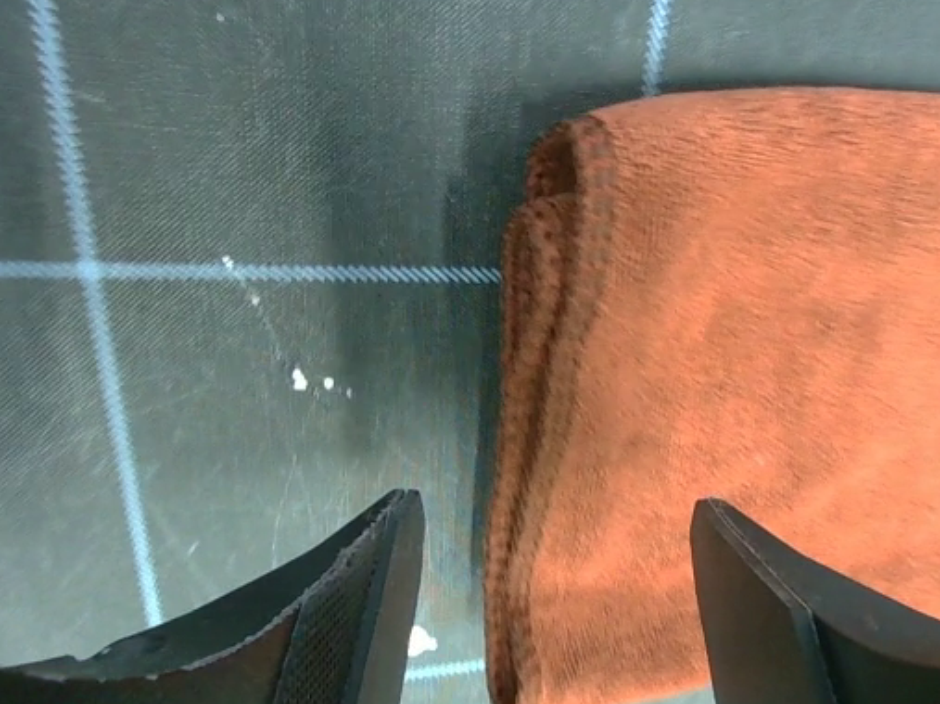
Please estimate how far the rust brown towel @ <850, 314> lies ahead of the gripper tips along its pointing axis.
(a) 0.013 m
(b) 0.023 m
(c) 0.041 m

(c)

aligned with the rust brown towel @ <850, 314> within 0.03 m?
(a) No
(b) Yes

(a)

